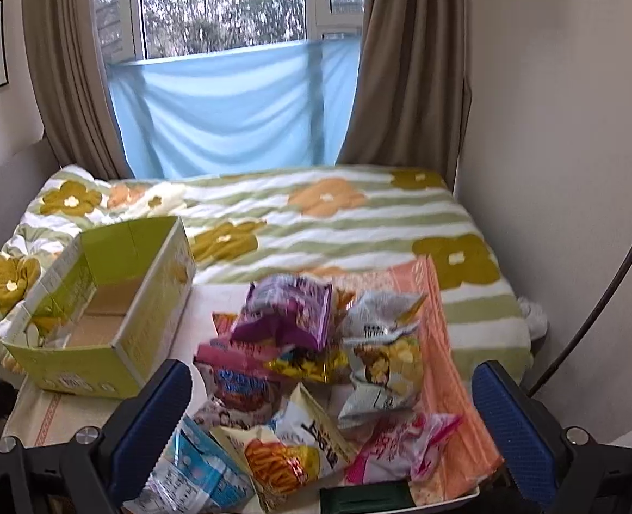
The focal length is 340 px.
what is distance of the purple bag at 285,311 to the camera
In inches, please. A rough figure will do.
14 in.
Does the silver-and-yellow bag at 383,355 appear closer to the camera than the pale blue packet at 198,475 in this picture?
Nope.
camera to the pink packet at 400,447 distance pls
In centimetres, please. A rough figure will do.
30 cm.
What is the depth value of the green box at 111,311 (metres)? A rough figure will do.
0.53 m.
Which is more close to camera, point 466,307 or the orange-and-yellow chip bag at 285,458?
The orange-and-yellow chip bag at 285,458.
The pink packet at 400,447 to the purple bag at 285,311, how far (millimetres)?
194 mm.
